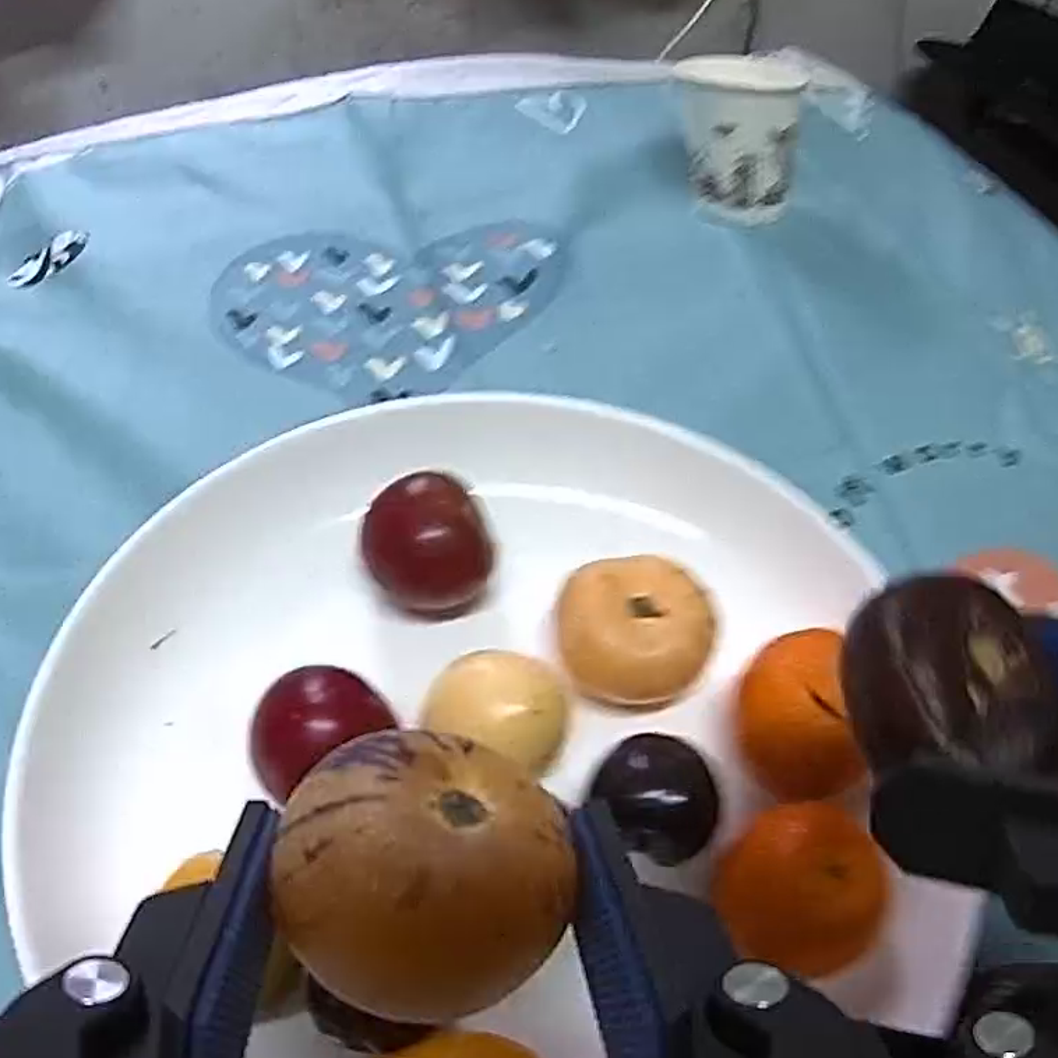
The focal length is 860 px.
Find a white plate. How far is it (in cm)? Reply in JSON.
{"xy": [129, 681], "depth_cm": 23.6}
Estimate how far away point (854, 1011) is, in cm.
17.8
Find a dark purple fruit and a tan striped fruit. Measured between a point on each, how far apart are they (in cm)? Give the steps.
Dark purple fruit: pixel (959, 695), depth ≈ 9.9 cm
Tan striped fruit: pixel (425, 873), depth ≈ 9.8 cm
Difference across the image ≈ 7.4 cm
Depth difference = 9.9 - 9.8 = 0.1 cm
Distance = √(difference across the image² + depth difference²) = √(7.4² + 0.1²) = 7.4 cm
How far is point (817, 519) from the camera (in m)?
0.24
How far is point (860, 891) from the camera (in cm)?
17.3
